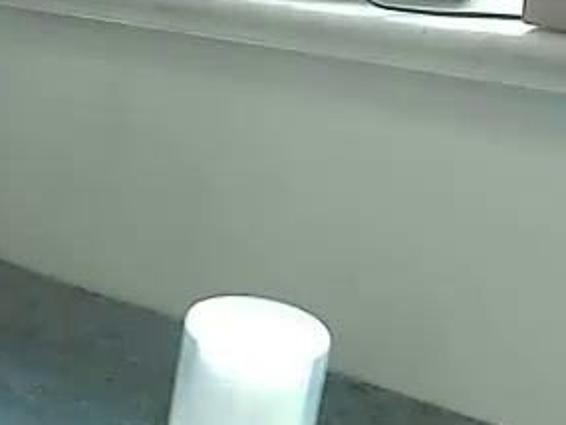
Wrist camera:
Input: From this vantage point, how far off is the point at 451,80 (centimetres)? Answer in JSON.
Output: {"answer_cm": 53.1}
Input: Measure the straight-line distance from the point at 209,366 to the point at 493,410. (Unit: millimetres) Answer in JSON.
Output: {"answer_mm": 518}
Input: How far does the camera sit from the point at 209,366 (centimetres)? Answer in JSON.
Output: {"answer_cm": 11.5}
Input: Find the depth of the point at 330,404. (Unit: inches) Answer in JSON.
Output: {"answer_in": 24.1}
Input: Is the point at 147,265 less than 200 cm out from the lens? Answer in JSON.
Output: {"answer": true}
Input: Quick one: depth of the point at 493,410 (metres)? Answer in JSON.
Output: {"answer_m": 0.598}
